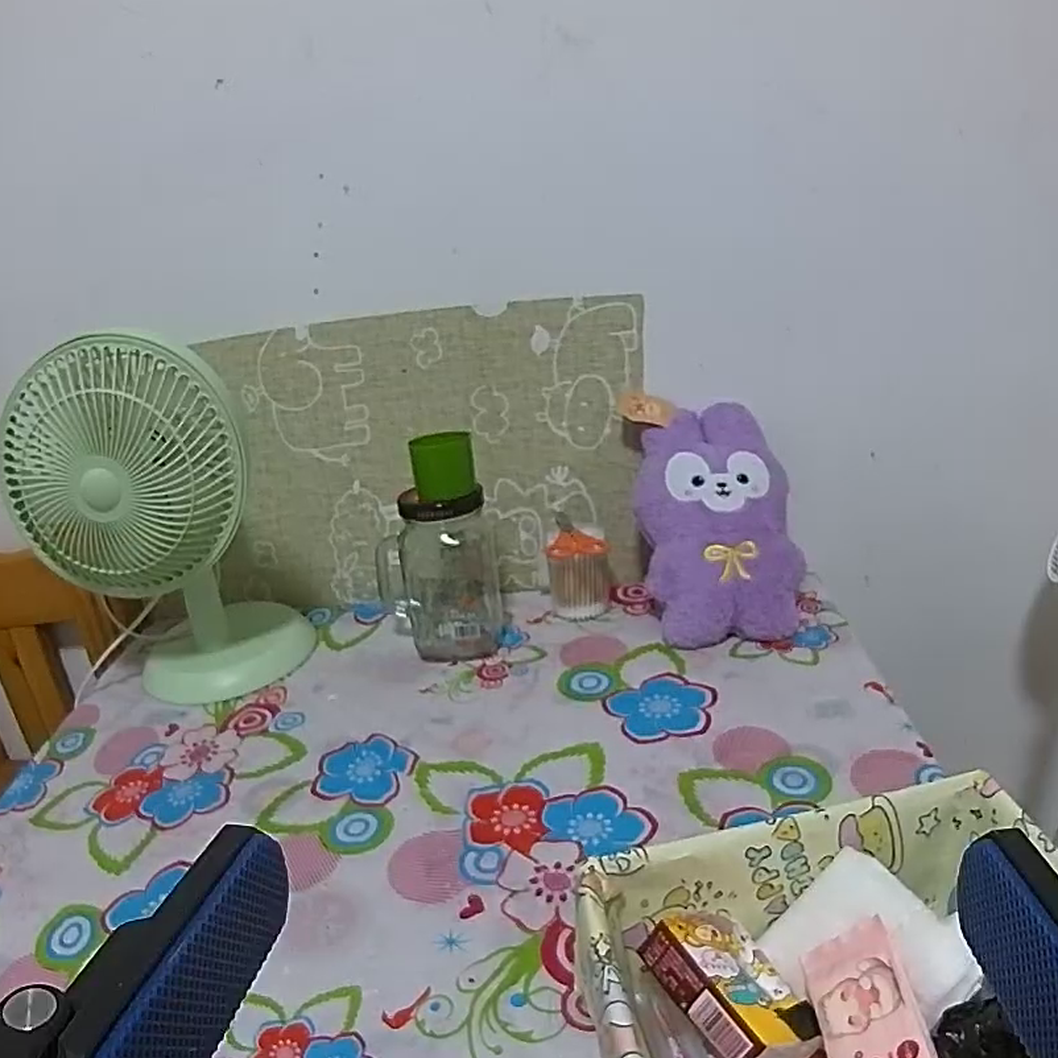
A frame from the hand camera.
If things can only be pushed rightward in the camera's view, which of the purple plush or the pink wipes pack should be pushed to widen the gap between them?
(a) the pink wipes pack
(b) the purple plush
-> a
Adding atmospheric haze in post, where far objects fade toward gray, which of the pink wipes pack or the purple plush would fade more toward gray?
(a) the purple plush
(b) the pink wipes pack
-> a
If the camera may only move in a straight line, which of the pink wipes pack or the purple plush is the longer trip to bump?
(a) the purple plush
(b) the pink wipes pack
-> a
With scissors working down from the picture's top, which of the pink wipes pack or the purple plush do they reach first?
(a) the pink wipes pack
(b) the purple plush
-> b
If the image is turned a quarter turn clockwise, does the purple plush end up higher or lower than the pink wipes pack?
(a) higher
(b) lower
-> a
